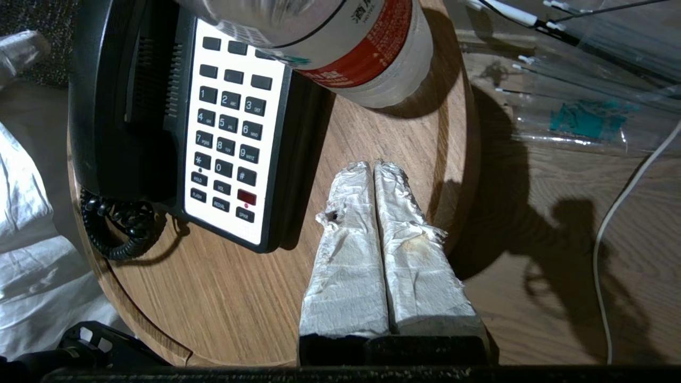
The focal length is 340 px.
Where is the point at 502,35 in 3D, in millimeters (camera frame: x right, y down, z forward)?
(312, -304, 657)

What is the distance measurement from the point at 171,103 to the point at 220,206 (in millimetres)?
82

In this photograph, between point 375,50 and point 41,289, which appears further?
point 41,289

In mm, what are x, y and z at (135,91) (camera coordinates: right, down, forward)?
(-135, -66, 222)

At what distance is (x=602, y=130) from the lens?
0.570 m

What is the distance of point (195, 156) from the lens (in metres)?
0.244

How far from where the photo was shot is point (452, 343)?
64 mm

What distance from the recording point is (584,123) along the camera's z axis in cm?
57.5

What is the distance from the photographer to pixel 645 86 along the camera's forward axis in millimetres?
491

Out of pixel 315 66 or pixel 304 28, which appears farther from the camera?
pixel 315 66

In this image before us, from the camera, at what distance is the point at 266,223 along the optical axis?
0.225 metres

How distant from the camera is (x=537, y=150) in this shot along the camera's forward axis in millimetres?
697

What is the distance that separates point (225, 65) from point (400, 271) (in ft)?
0.637

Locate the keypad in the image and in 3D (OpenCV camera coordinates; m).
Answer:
[229, 132], at (-0.075, -0.040, 0.228)

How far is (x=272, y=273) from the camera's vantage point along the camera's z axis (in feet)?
0.883

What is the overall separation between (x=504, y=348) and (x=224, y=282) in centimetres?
72.2

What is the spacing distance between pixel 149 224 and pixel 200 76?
147 millimetres

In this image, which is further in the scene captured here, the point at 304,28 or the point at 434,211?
the point at 434,211
